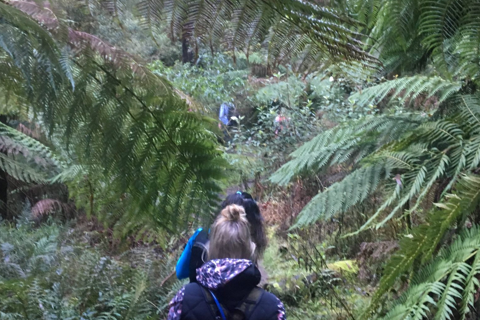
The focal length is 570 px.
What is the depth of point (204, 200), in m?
1.608
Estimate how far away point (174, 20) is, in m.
1.332
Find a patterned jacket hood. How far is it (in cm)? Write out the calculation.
Position in the image: (228, 273)
Endpoints: (197, 274), (258, 271)
Size in the image = √((258 − 197)² + (274 − 271)²) = 61 px
True size ≈ 25.8 cm
Depth = focal length × true size ÷ size in the image = 570 × 25.8 ÷ 61 = 241.1 cm
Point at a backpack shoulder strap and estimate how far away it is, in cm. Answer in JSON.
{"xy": [245, 309], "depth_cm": 238.3}
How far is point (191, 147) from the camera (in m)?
1.614
